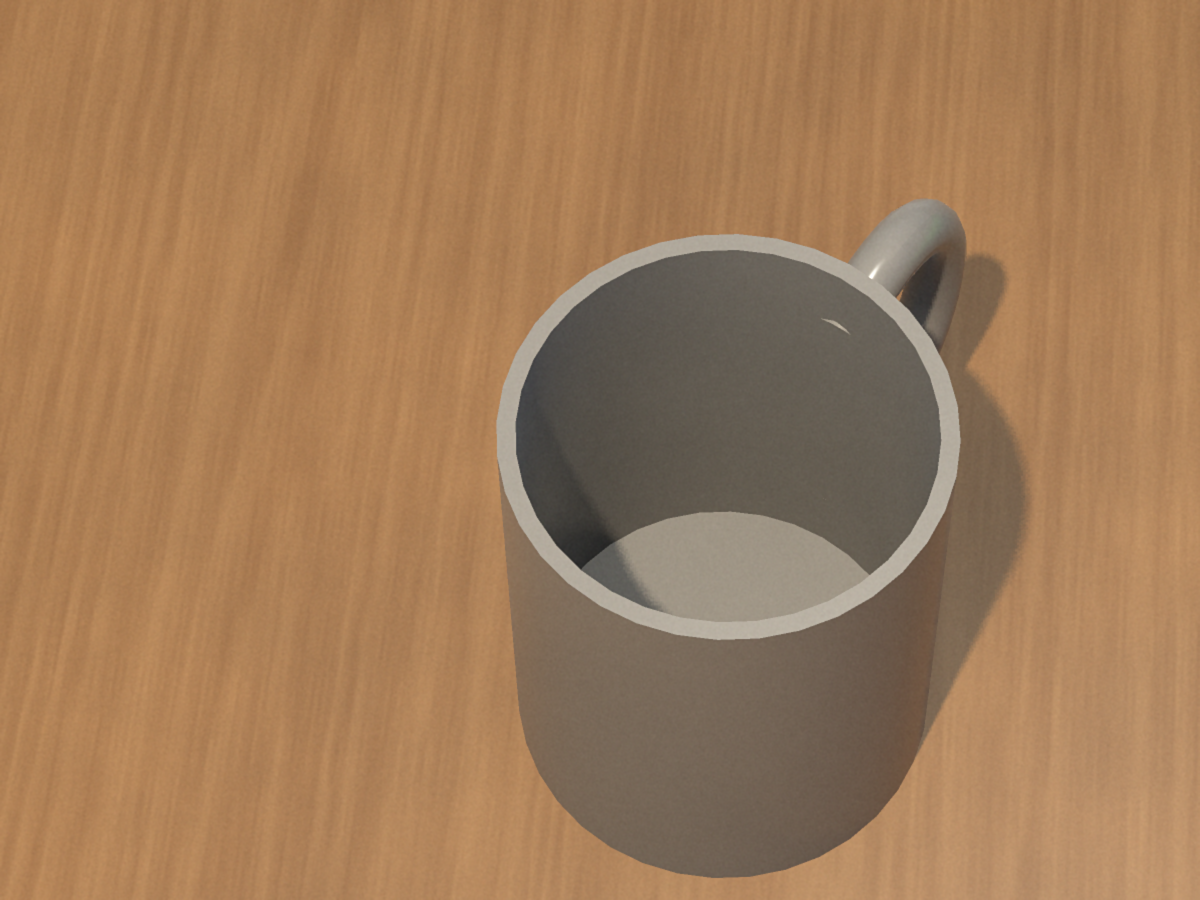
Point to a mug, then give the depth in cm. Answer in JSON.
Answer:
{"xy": [733, 505], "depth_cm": 71.0}

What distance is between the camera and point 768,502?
0.707m

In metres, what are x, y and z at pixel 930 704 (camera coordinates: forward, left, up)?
(0.698, -0.059, -0.045)

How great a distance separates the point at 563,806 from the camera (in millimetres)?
689

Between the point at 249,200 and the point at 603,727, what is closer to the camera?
the point at 603,727

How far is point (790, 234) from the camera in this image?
0.745 metres

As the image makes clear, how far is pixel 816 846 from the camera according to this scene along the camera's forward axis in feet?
2.228

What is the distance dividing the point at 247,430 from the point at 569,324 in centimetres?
11.4

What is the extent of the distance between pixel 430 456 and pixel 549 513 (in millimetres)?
56

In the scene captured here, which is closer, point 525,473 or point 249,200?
point 525,473

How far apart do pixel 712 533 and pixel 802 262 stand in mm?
91

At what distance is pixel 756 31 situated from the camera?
768 mm

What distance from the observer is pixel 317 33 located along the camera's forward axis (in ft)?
2.525

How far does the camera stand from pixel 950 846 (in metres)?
0.684

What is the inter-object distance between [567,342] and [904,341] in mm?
54

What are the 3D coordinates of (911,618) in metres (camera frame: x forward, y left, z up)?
(0.627, -0.050, -0.027)

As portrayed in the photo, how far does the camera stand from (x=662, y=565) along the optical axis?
70.7 cm

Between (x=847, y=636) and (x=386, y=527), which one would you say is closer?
(x=847, y=636)
